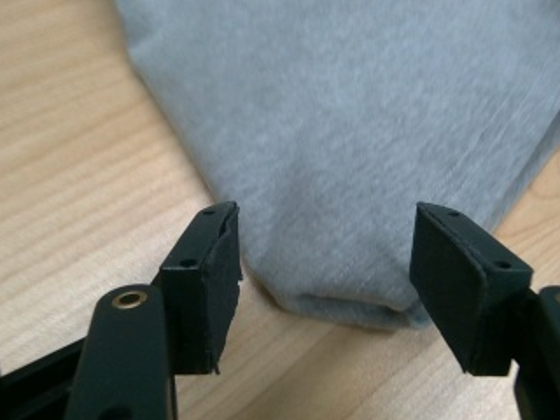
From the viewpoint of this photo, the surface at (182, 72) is 0.144 m away.
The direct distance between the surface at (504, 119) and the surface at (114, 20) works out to 0.176 m.
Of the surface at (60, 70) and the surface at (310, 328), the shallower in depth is the surface at (310, 328).
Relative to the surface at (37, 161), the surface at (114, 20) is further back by 0.042 m.
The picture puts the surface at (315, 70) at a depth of 0.155 m.
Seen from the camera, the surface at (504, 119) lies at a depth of 0.143 m.
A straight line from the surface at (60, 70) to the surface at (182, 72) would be 0.057 m long.
